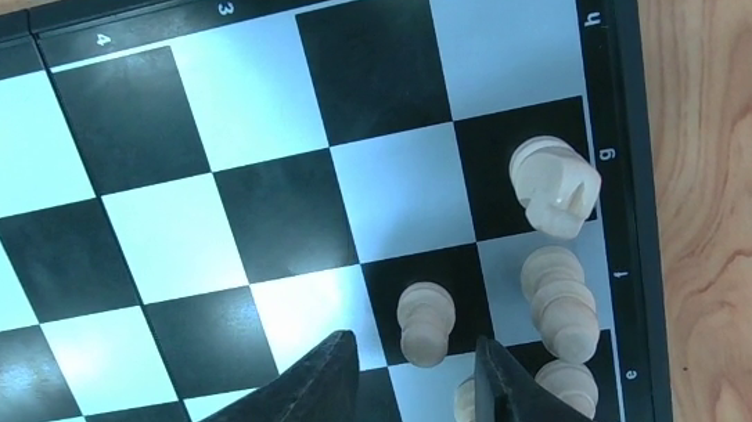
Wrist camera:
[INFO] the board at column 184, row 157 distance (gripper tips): 3.0 in.
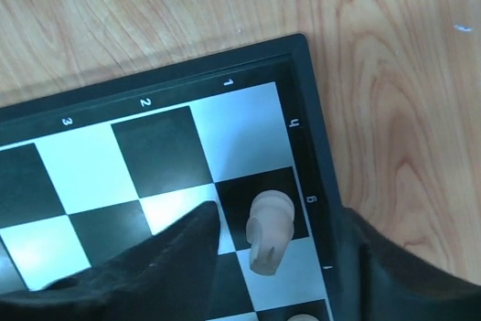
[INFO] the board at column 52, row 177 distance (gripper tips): 3.5 in.
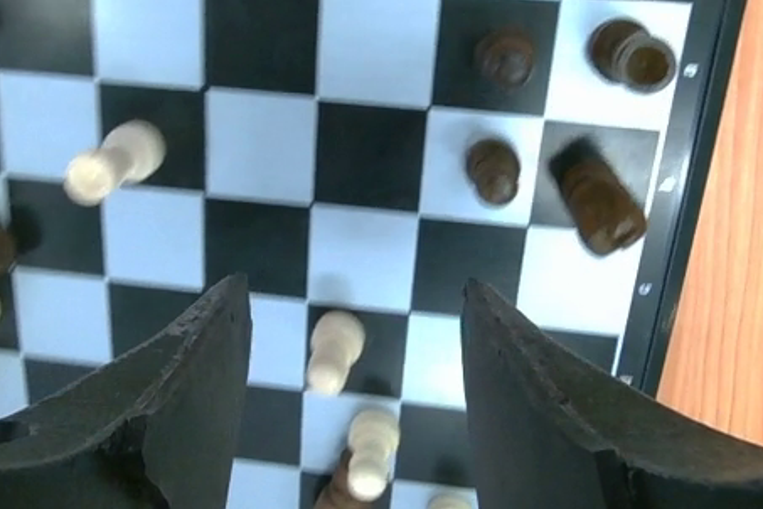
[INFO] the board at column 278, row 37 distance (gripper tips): 3.4 in.
